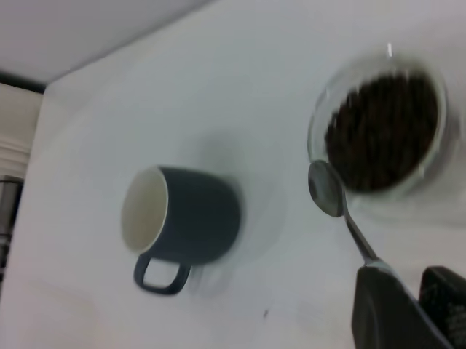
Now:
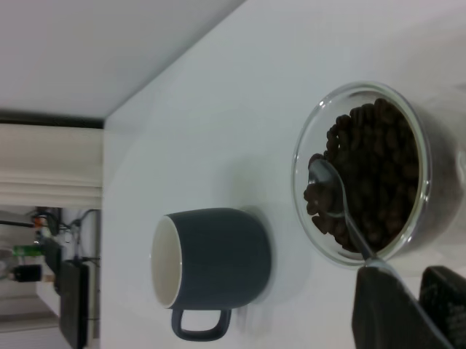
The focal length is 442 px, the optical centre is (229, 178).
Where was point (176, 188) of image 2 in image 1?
[133, 157]
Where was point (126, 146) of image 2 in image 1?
[72, 113]
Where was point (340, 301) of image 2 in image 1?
[307, 259]
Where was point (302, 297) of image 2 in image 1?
[268, 258]
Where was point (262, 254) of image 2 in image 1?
[233, 217]
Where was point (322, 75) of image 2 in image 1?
[317, 66]
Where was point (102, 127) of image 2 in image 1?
[42, 92]
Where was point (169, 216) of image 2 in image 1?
[155, 167]
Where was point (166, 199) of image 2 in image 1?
[118, 168]
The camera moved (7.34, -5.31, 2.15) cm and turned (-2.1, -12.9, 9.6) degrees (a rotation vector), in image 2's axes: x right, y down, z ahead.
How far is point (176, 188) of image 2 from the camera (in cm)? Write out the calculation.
Match in image 1: (133, 157)
Lens distortion: small
With the camera's turn undone = (133, 157) rotated by (2.1, 12.9, -9.6) degrees = (230, 149)
Parallax in x = 230 - 176 = 54 px
Pixels from centre = 230 - 229 = 1 px
Depth = (focal length · move right - pixels from centre · move ahead) / parallax = (442 · 7.34 - 1 · 2.15) / 54 = (3244.28 - 2.15) / 54 = 3242.13 / 54 = 60.0 cm
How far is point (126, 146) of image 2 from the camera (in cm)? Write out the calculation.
Match in image 1: (72, 113)
Lens distortion: small
With the camera's turn undone = (72, 113) rotated by (2.1, 12.9, -9.6) degrees = (167, 118)
Parallax in x = 167 - 126 = 41 px
Pixels from centre = 167 - 229 = -62 px
Depth = (focal length · move right - pixels from centre · move ahead) / parallax = (442 · 7.34 - (-62) · 2.15) / 41 = (3244.28 - (-133.3)) / 41 = 3377.58 / 41 = 82.4 cm
